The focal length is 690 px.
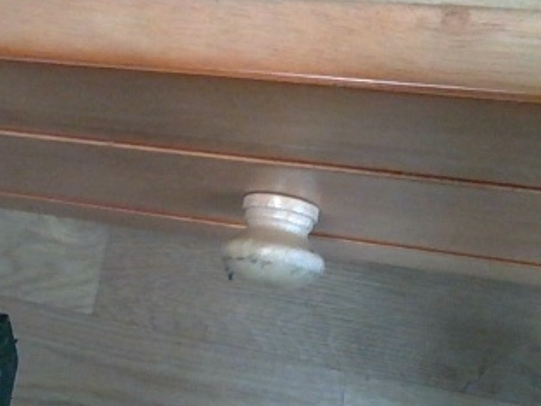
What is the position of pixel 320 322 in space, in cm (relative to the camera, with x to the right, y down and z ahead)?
(3.4, 8.2, 48.3)

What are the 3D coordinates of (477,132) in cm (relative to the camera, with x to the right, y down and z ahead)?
(3.1, -1.1, 10.5)

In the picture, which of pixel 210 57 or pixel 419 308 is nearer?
pixel 210 57

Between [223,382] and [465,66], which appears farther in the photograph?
[223,382]

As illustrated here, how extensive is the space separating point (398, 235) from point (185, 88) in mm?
92

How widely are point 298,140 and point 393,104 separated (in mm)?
26

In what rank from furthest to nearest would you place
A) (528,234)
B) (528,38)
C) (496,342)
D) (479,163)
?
(496,342)
(528,234)
(479,163)
(528,38)

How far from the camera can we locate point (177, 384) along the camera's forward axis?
1.606 feet

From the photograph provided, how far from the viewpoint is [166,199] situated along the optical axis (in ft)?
0.618

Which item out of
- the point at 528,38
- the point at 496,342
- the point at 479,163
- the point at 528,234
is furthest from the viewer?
the point at 496,342

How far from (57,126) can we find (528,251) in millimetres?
117

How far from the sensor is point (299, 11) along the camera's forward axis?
102 mm

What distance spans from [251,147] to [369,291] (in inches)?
14.46

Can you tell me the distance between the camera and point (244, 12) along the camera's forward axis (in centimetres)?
10.3

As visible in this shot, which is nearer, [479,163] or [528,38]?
[528,38]

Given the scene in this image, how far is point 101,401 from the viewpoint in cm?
49.6

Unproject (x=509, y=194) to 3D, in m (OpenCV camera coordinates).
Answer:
(0.045, -0.002, 0.132)

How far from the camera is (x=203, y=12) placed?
4.11 inches

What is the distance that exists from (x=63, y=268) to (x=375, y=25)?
470 millimetres

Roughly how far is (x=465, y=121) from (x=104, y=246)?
454 mm

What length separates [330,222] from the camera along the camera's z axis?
18.1cm

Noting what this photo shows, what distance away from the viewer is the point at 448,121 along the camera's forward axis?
0.339ft

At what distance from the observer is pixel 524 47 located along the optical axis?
0.306 ft
